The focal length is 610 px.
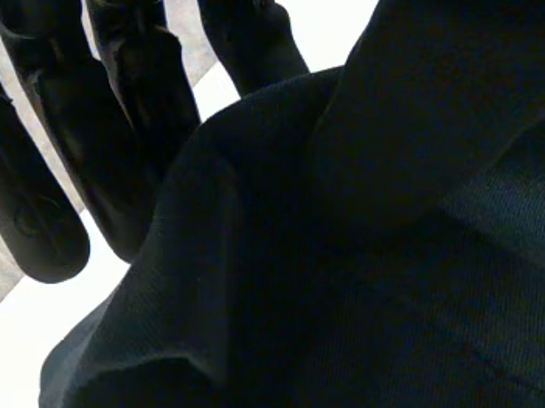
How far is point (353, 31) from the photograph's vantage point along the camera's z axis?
64.0 centimetres

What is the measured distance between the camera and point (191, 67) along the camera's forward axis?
851 millimetres

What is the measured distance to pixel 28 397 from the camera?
45.8 centimetres

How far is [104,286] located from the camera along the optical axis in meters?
0.535

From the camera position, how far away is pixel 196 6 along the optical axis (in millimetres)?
855

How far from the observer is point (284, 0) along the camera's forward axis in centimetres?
91.2

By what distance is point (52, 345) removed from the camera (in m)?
0.506

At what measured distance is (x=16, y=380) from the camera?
0.494 metres
